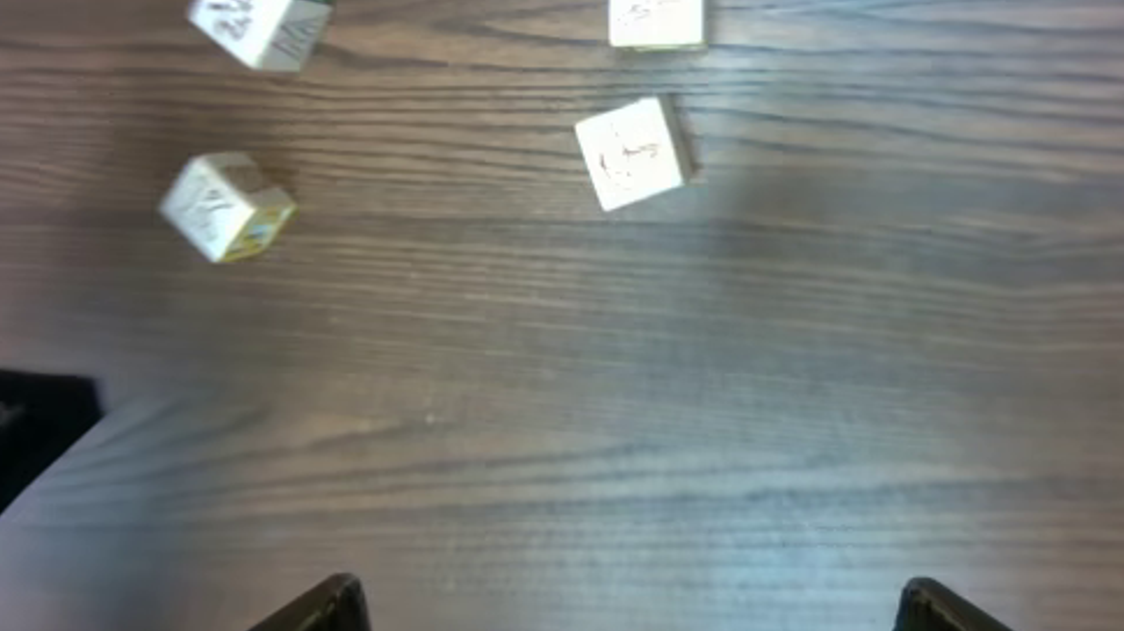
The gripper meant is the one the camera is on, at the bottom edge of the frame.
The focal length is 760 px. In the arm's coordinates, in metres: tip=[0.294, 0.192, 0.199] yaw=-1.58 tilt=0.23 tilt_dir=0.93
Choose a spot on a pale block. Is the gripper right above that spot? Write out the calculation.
Pale block: at (630, 144)
Going straight down, the gripper lands at: (731, 283)
Offset right in the picture ≈ -0.033 m
Offset up in the picture ≈ 0.052 m
Picture right, in the arm's axes = (cos(yaw), sin(yaw)) = (cos(-1.58), sin(-1.58)) = (-0.009, -1.000)
Picture up, in the arm's axes = (-sin(yaw), cos(yaw)) = (1.000, -0.009)
Move = offset right × picture right + offset up × picture up = -0.033 × (-0.009, -1.000) + 0.052 × (1.000, -0.009) = (0.052, 0.033) m
Target = tip + move = (0.294, 0.192) + (0.052, 0.033) = (0.346, 0.225) m
Length of the move = √(0.052² + 0.033²) = 0.062 m
Lined up (within 0.02 m)? 0.062 ≥ 0.02, so no
